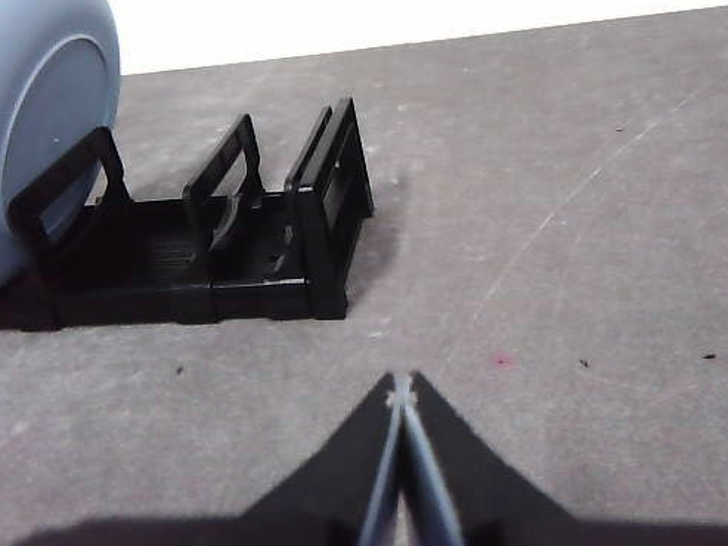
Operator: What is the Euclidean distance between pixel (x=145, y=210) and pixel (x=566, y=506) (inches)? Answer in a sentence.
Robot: The distance separating pixel (x=145, y=210) and pixel (x=566, y=506) is roughly 13.3 in.
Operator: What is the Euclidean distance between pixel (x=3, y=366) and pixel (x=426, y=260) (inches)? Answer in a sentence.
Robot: The distance separating pixel (x=3, y=366) and pixel (x=426, y=260) is roughly 9.2 in.
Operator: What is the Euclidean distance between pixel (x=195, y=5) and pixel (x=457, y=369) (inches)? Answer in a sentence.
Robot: The distance separating pixel (x=195, y=5) and pixel (x=457, y=369) is roughly 24.4 in.
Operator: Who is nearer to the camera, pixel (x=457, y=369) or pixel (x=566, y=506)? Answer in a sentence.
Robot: Of the two, pixel (x=457, y=369) and pixel (x=566, y=506), the one nearest the camera is pixel (x=566, y=506).
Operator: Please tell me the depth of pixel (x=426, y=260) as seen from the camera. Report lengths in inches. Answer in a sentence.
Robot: The camera is separated from pixel (x=426, y=260) by 15.1 in.
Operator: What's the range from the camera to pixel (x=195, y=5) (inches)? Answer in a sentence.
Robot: By my estimate, pixel (x=195, y=5) is 30.0 in from the camera.
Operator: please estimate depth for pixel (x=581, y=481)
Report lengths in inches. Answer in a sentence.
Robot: Pixel (x=581, y=481) sits 9.7 in from the camera.
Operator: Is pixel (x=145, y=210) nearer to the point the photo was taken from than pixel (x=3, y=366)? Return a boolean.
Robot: False
